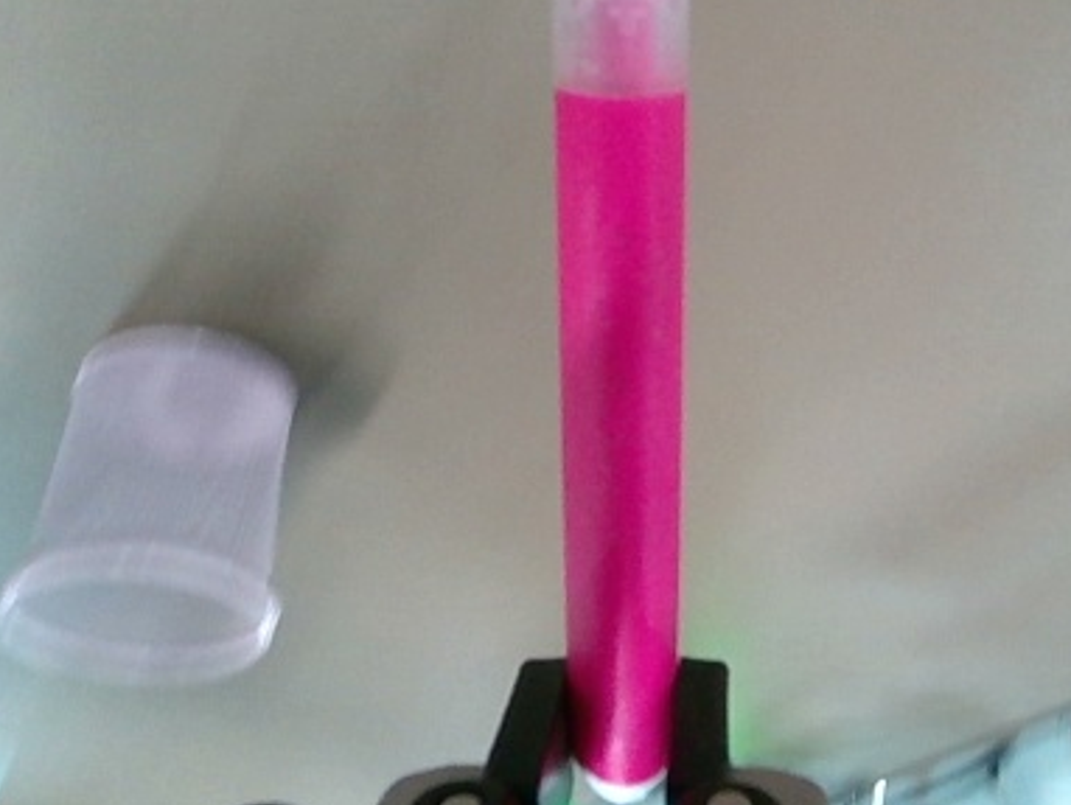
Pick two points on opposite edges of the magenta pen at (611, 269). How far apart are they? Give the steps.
Real size ≈ 1.4 cm
Edge pixels: (559, 269), (685, 269)
Size in the image = 685 − 559 = 126 px
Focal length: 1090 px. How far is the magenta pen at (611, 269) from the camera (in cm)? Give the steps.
Depth = focal length × real size / size in the image = 1090 × 1.4 / 126 = 12.1 cm
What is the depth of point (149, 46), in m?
0.311
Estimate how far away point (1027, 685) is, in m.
0.824
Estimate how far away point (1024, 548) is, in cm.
63.6
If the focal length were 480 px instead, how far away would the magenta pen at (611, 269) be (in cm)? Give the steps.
Depth = focal length × real size / size in the image = 480 × 1.4 / 126 = 5.3 cm
